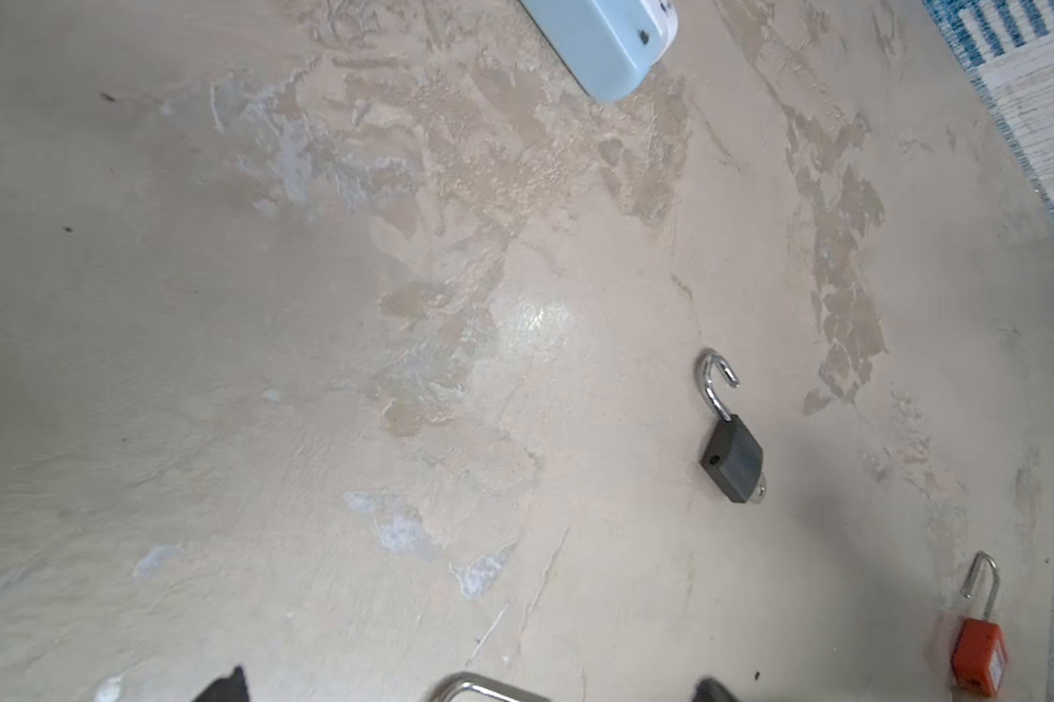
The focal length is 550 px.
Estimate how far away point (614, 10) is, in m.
0.20
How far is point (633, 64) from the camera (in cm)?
21.2
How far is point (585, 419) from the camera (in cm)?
23.1
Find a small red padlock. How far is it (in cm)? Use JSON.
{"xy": [981, 643], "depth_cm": 43.1}
